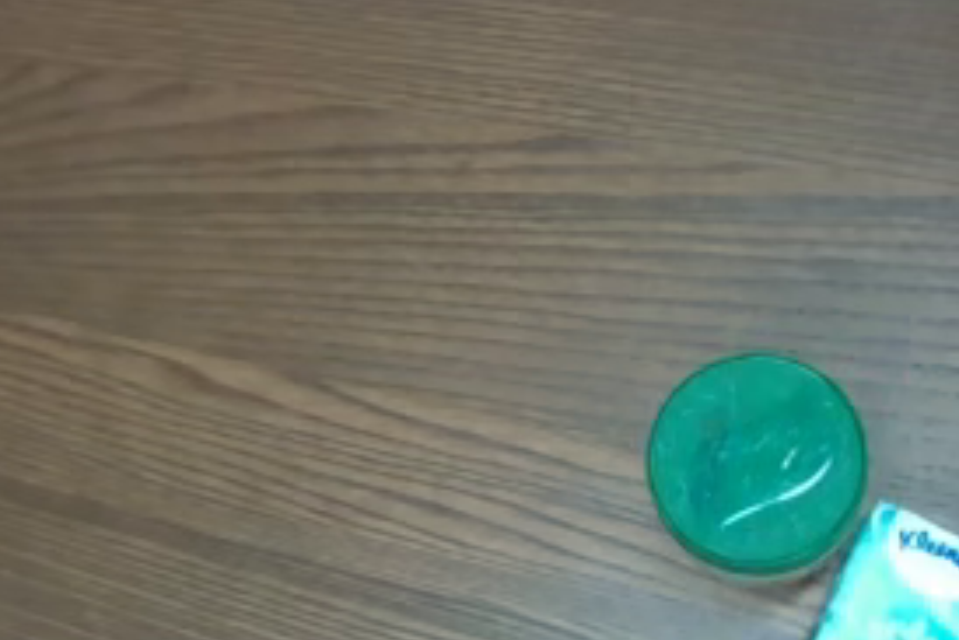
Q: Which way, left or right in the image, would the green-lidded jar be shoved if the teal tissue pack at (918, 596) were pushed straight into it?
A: left
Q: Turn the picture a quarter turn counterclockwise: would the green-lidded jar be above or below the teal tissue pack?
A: below
